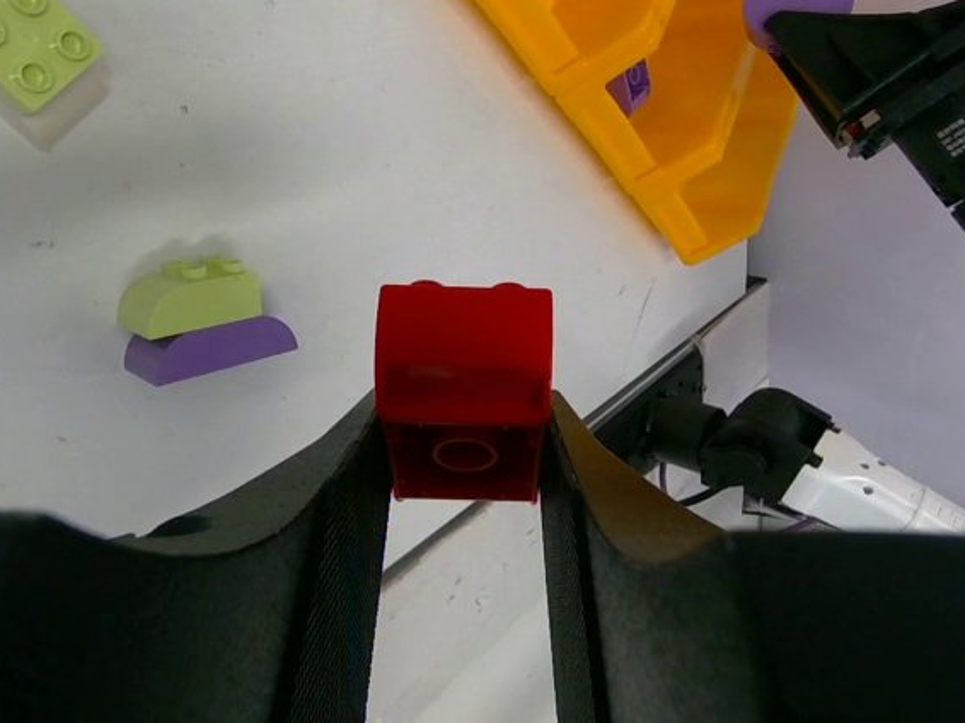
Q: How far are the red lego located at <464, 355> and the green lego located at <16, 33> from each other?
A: about 0.186 meters
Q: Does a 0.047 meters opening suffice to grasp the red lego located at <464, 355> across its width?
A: yep
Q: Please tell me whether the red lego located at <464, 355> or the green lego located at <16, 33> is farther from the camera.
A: the green lego
